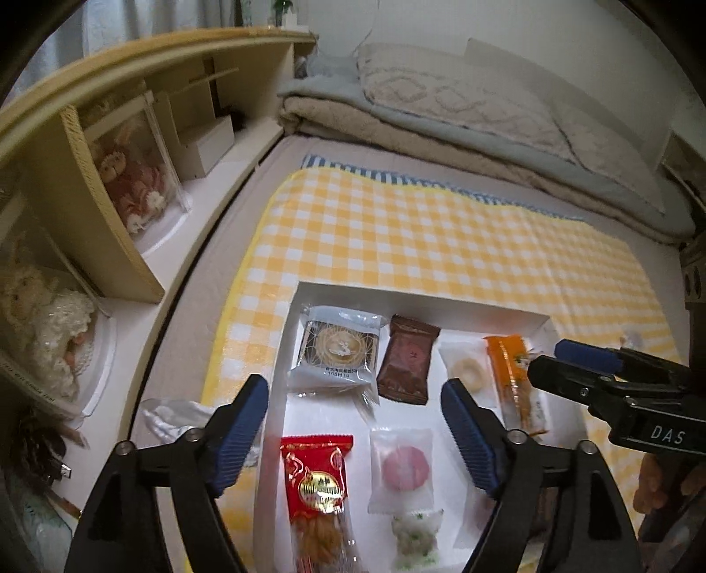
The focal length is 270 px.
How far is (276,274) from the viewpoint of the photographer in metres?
0.28

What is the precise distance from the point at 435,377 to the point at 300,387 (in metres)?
0.12

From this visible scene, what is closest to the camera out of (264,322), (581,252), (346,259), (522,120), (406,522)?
(406,522)

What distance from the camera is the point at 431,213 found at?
1.326 ft

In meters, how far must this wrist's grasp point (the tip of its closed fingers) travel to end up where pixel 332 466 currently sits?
0.10

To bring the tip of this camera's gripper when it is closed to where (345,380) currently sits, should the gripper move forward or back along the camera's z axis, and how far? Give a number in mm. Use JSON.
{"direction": "forward", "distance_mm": 77}

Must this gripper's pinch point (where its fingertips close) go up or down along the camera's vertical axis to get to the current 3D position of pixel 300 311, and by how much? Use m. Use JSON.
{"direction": "up", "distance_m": 0.030}

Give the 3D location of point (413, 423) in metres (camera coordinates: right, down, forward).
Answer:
(0.051, 0.099, 0.213)

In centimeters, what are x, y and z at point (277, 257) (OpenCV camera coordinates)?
(-8.4, -5.5, 29.6)

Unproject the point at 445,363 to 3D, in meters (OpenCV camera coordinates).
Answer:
(0.087, 0.055, 0.249)

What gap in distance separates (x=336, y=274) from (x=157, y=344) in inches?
8.39

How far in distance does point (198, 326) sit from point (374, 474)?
21.7 centimetres

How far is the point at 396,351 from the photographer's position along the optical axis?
0.24m

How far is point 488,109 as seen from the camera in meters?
0.52

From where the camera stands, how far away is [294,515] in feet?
0.50

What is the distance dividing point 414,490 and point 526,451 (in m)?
0.15

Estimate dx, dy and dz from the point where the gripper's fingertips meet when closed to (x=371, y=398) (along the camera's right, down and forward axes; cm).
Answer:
(1.5, 4.2, 8.9)

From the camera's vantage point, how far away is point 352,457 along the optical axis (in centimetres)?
19.1

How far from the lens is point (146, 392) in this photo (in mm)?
206

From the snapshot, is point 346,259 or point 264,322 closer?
point 264,322

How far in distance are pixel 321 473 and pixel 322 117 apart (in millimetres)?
624

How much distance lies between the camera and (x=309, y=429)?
0.655ft

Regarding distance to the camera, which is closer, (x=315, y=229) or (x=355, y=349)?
(x=355, y=349)

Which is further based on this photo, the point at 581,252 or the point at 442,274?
the point at 581,252

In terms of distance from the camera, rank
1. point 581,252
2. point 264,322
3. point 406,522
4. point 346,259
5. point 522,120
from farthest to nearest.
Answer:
point 522,120 > point 581,252 > point 346,259 > point 264,322 > point 406,522

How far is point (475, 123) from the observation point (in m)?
0.53

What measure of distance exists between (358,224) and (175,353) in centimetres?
27.4
